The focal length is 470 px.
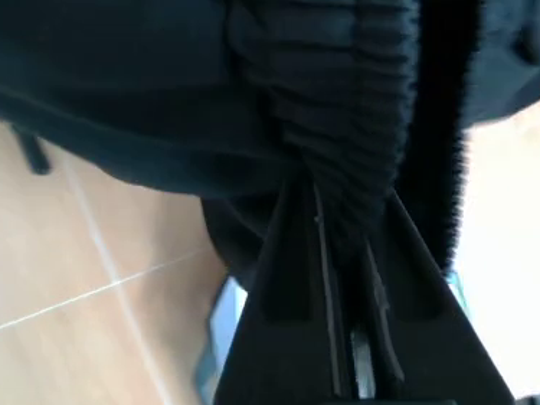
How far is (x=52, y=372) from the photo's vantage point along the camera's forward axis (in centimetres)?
121.8

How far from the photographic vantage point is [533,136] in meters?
1.24

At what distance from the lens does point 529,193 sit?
1.26m

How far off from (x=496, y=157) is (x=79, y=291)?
1155 mm

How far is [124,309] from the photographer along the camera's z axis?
1.22 m

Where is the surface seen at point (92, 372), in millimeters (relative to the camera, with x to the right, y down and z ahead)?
(-451, 435, 1225)

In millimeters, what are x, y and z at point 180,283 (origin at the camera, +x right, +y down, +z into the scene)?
(-228, 207, 1226)

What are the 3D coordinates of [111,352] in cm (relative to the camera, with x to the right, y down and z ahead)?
(-40.4, 38.4, 122.6)

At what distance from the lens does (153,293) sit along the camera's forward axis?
1.22m

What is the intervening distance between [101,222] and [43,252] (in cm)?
15.9

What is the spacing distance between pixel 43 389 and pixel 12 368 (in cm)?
9.5

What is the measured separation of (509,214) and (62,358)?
124.6 centimetres

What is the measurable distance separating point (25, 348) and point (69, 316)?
13.4cm

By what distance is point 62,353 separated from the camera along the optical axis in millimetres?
1217

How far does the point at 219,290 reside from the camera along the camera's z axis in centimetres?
121.8

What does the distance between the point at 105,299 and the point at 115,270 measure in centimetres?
7.9

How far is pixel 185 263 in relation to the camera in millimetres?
1223

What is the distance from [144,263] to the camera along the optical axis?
1215 mm
